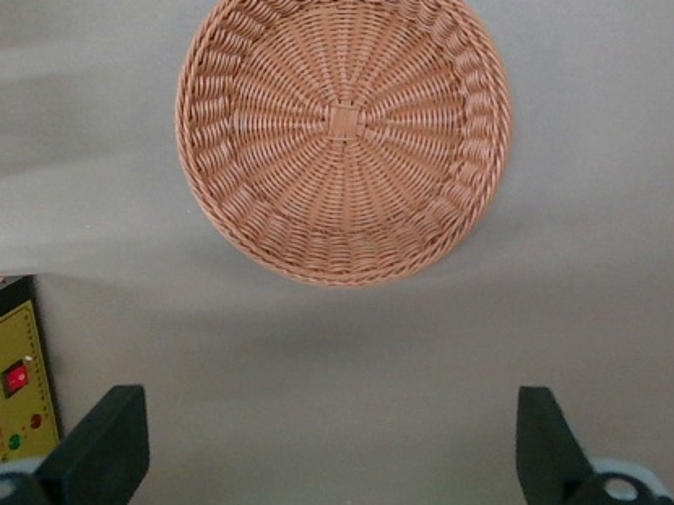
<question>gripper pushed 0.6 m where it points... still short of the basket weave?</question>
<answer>Nope.</answer>
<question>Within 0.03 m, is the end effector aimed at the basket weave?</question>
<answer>Nope.</answer>
